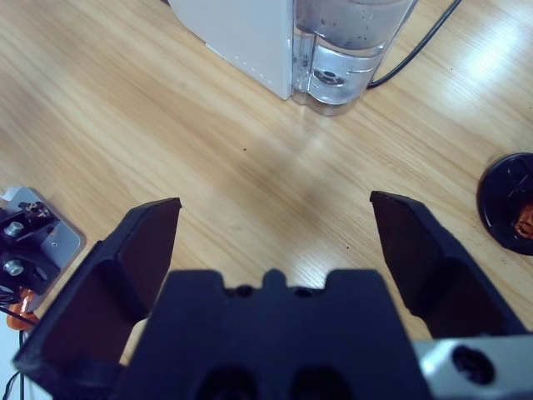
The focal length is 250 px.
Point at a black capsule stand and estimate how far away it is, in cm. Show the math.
Position in the image: (509, 205)
Endpoints: (504, 157), (504, 247)
Apparent span = 247 - 157 = 90 px
True span: about 9.6 cm
Distance = focal length * true span / apparent span = 250 * 9.6 / 90 = 26.7 cm
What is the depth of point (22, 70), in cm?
31.8
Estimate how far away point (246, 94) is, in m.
0.30
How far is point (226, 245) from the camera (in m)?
0.28
